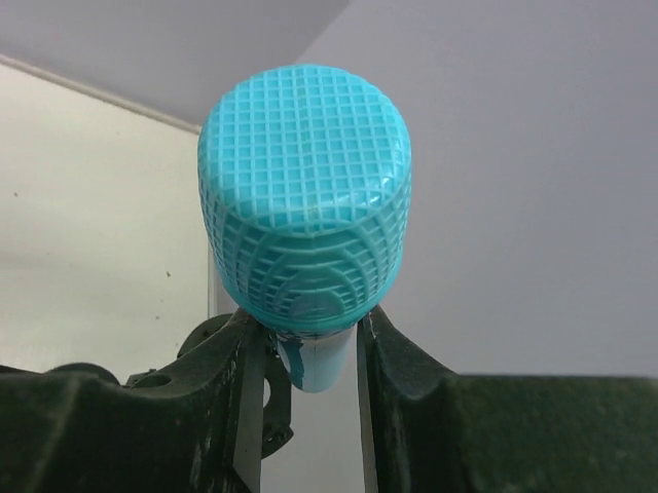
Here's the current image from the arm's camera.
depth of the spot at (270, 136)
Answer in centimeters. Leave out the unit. 8.1
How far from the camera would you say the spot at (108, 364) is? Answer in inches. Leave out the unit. 20.3
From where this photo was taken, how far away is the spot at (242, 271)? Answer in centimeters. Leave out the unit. 8.6
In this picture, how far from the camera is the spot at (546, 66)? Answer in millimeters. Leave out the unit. 346
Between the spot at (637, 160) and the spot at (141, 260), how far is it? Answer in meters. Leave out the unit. 0.593
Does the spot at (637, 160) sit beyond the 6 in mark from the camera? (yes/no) Yes
